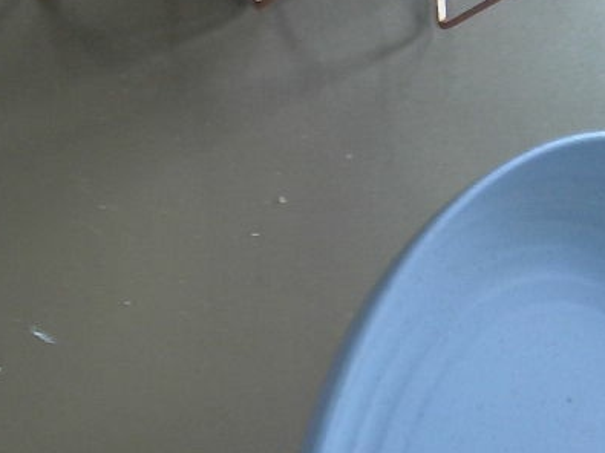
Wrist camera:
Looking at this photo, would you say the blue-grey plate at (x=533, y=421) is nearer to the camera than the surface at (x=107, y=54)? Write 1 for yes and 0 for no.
1
